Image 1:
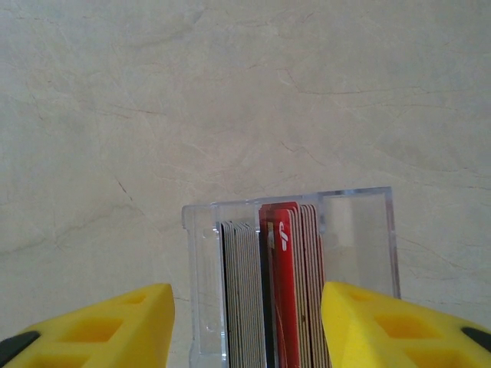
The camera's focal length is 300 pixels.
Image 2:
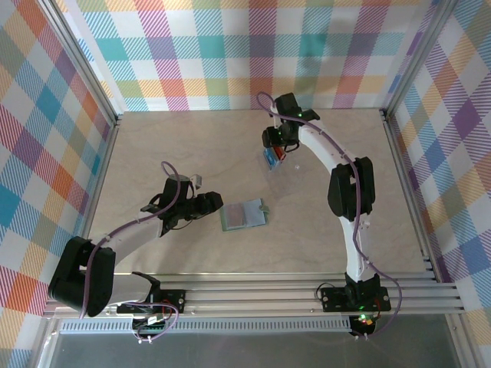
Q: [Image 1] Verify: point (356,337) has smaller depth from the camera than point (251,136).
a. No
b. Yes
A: b
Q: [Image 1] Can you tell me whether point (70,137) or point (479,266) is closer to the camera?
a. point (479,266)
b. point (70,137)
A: a
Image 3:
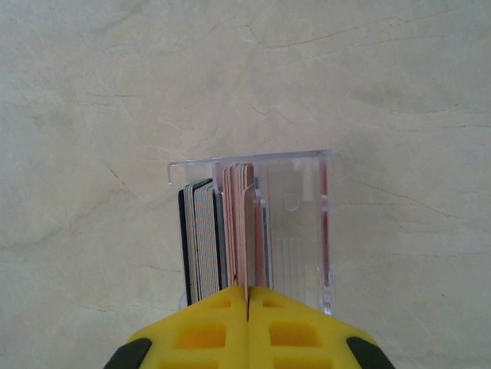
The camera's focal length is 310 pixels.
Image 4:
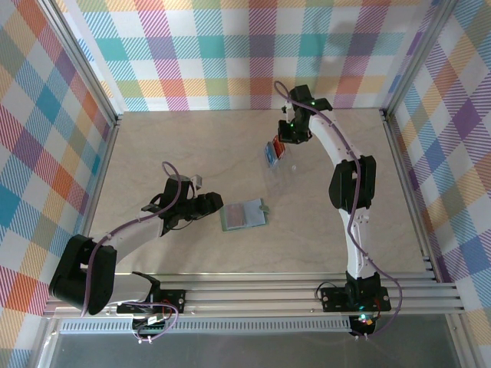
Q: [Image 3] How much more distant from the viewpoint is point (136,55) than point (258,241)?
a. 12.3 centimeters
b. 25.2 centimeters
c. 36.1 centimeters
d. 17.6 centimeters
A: a
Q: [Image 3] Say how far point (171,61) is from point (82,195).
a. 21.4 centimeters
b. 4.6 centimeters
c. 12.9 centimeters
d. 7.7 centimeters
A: c
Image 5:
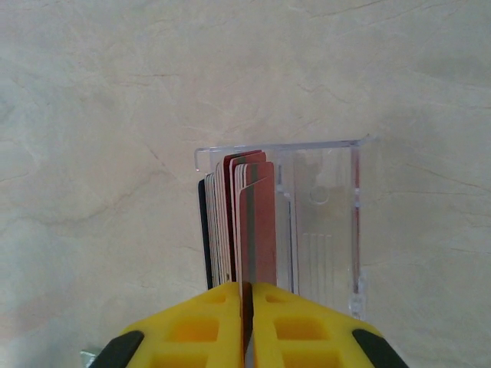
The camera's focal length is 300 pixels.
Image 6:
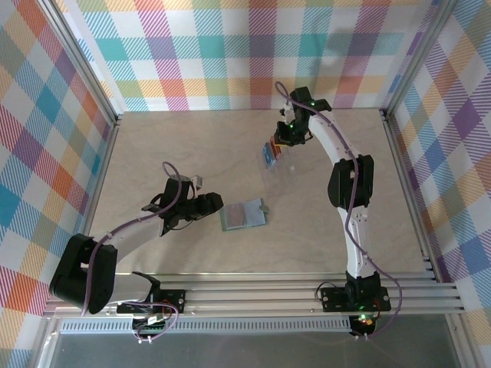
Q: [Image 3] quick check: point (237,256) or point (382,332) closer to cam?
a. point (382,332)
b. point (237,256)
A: b
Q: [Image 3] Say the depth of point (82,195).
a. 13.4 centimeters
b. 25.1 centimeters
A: b
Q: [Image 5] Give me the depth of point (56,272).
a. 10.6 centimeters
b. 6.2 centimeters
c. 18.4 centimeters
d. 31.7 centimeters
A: d
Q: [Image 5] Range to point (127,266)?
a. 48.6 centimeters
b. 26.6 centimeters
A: b
